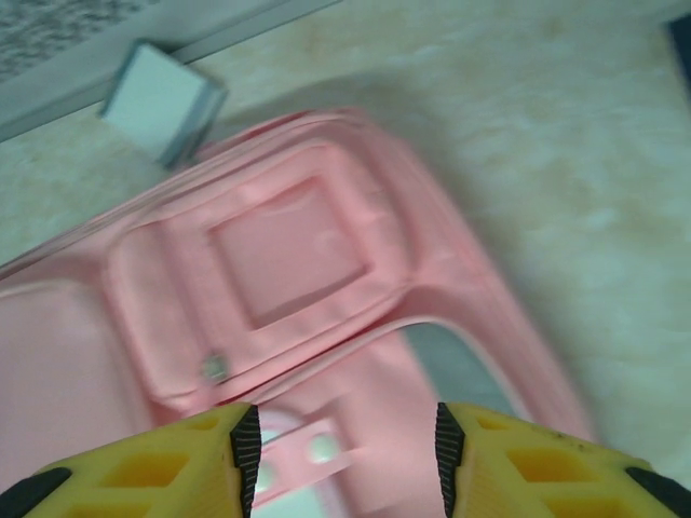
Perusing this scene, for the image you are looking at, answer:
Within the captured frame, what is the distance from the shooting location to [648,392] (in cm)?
22.6

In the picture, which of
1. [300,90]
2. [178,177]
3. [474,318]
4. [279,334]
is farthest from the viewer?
[300,90]

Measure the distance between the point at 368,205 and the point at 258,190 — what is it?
3.11 inches

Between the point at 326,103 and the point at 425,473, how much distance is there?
277 millimetres

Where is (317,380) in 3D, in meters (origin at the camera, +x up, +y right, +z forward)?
(-0.064, -0.015, 0.234)

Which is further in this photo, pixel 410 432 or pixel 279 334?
pixel 279 334

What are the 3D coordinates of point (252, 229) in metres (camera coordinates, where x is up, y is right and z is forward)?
(0.022, -0.059, 0.267)

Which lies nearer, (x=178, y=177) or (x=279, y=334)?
(x=279, y=334)

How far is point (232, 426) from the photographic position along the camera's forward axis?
0.256 ft

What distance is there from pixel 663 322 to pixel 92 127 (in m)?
0.564

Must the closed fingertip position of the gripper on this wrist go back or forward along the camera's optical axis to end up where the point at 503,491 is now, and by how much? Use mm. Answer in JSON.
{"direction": "back", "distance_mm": 35}

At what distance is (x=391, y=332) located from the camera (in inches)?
8.74

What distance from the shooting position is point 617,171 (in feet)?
0.809

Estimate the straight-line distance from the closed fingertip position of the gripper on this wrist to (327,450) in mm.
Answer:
147

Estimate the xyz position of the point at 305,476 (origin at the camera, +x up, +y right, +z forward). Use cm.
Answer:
(-11.3, -2.2, 22.5)

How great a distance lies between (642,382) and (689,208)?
9.8 centimetres

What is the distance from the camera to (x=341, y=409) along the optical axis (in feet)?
0.748

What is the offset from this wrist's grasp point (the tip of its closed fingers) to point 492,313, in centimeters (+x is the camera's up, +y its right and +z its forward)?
(1.1, 7.1, 11.3)

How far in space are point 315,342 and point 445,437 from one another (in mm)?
156

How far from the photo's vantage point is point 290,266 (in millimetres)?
253

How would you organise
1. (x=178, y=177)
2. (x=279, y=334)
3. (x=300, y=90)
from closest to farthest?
(x=279, y=334)
(x=178, y=177)
(x=300, y=90)

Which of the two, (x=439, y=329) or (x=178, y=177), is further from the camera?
(x=178, y=177)

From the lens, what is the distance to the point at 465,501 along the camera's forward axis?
2.86 inches

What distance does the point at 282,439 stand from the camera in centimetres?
23.3

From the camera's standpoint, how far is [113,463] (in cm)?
6.6

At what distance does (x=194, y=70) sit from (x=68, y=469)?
434 millimetres

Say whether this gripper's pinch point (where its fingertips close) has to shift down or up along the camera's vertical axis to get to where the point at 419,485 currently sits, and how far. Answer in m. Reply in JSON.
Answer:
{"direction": "down", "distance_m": 0.072}
